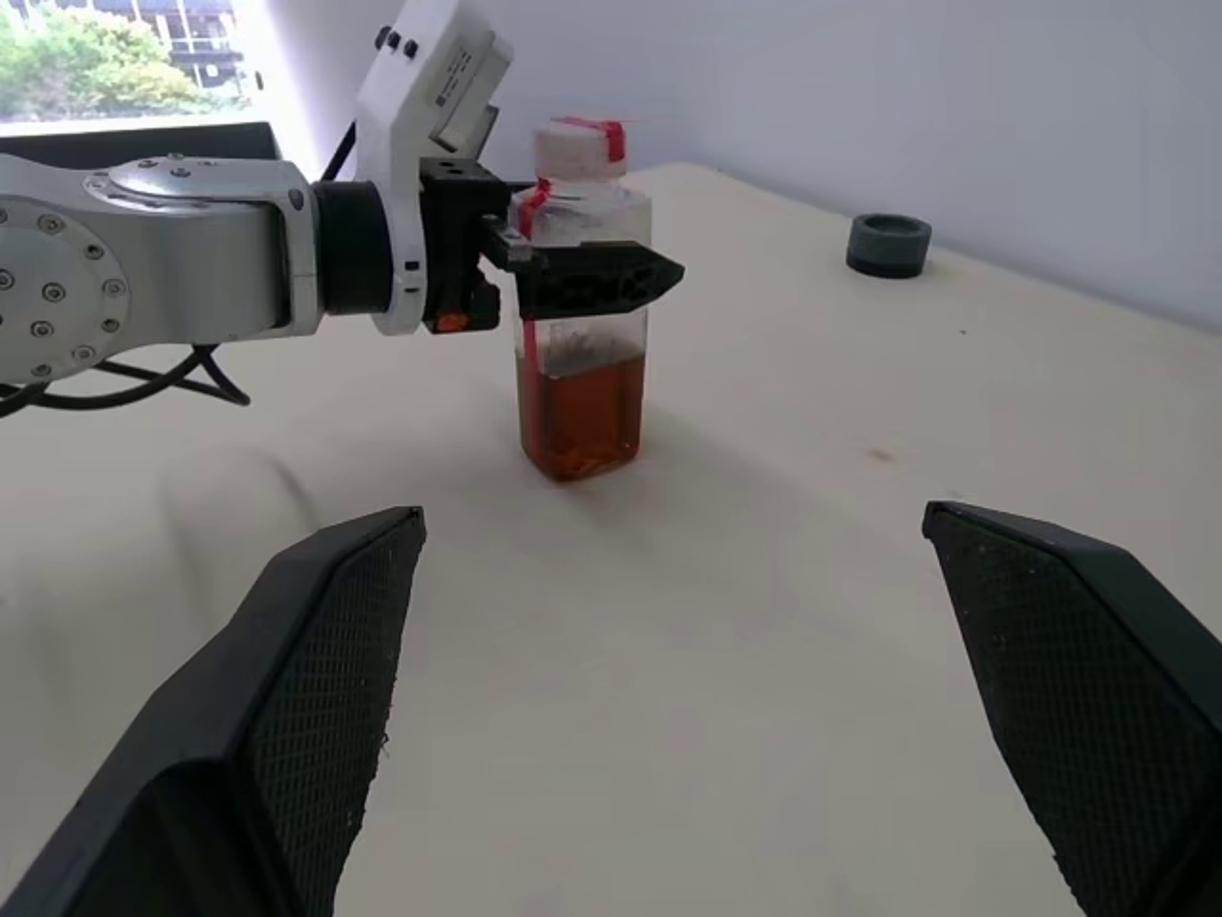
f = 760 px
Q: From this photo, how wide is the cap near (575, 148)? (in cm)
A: around 2.4cm
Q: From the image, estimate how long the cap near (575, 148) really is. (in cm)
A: around 3.6cm
